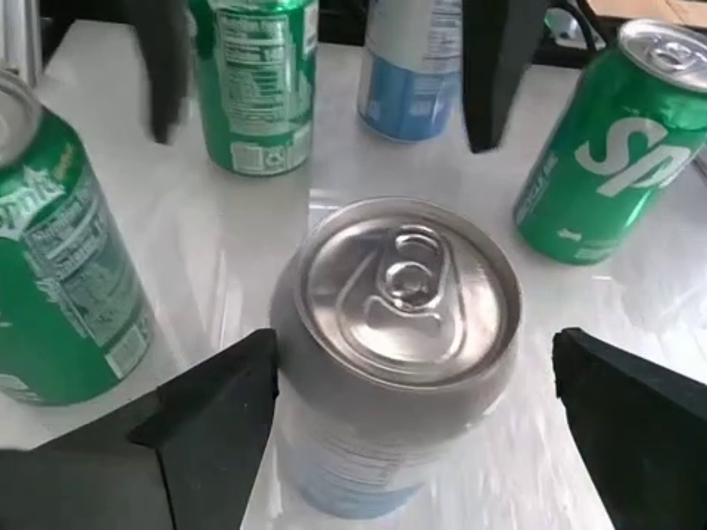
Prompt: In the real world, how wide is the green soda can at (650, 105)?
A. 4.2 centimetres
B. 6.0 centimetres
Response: B.

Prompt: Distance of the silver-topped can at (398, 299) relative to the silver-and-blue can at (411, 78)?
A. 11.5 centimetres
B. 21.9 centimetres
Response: B.

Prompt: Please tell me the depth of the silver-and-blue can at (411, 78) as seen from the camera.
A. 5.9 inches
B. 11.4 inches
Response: B.

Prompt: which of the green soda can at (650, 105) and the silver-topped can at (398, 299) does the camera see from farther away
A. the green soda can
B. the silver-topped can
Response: A.

